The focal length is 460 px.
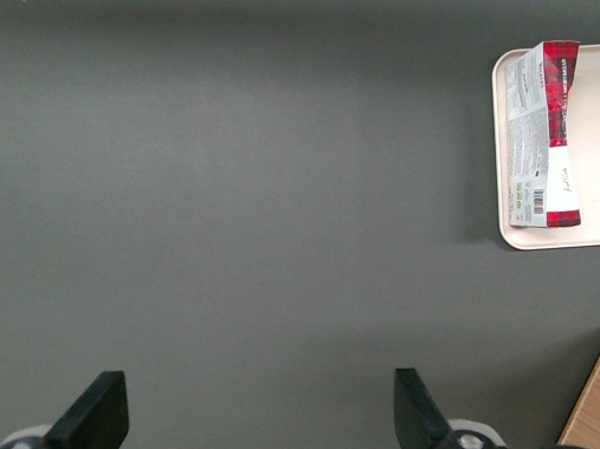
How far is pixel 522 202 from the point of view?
1.928ft

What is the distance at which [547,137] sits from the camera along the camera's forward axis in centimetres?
52.3

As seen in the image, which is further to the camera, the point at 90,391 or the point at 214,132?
the point at 214,132

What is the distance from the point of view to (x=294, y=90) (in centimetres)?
61.5

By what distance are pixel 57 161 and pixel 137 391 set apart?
33.4 centimetres

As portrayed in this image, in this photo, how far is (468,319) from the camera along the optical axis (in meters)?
0.630

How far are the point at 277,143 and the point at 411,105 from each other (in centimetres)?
18.6

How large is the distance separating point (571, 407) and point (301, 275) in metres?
0.416

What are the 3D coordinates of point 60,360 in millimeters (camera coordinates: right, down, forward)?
(-330, 189, 622)

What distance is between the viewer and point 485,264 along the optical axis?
24.72 inches

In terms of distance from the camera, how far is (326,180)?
620mm

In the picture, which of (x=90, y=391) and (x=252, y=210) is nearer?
(x=90, y=391)

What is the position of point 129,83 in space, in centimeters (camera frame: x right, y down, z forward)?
(-22.9, -19.0, 61.0)

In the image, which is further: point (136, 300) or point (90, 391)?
point (136, 300)

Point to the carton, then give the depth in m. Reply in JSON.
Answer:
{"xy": [543, 135], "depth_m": 0.532}

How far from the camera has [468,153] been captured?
24.50 inches

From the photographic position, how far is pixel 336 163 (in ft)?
2.032

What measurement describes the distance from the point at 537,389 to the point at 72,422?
0.672 metres
